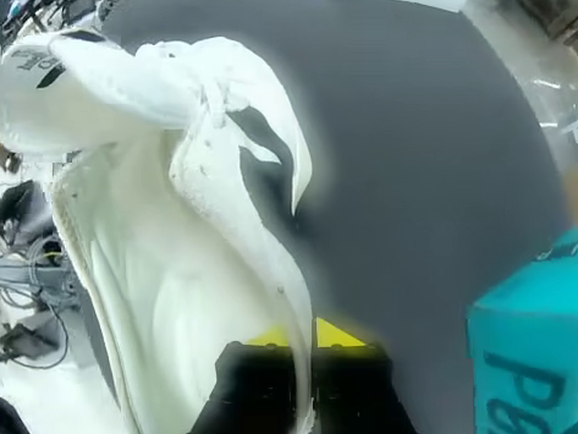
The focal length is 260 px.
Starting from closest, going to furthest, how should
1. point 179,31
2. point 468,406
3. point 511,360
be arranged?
point 511,360
point 468,406
point 179,31

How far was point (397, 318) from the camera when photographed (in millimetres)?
205

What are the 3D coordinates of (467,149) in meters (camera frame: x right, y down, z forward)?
(0.205, -0.080, 0.240)

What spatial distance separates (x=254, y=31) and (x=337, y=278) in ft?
0.993

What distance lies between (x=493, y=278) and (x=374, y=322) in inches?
5.97

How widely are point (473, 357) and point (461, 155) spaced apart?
0.225 metres

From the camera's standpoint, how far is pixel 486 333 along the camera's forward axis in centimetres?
17.2

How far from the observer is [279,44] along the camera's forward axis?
0.844 feet

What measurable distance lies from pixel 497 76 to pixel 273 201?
42.4 cm

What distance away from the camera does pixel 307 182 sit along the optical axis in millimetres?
221

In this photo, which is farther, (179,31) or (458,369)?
(179,31)

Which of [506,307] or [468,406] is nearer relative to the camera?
[506,307]

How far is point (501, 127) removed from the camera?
251 millimetres

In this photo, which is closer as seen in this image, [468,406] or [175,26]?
[468,406]

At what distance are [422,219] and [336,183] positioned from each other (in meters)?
0.090

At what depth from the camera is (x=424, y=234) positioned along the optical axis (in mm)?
220

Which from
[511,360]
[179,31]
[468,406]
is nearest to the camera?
[511,360]

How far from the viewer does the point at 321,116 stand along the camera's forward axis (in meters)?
0.238

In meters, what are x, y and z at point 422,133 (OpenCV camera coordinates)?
(0.141, -0.091, 0.240)

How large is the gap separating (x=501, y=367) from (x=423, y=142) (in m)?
0.245

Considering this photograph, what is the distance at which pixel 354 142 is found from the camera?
234mm

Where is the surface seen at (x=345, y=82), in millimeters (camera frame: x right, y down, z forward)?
(58, -146, 248)

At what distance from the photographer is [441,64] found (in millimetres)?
266
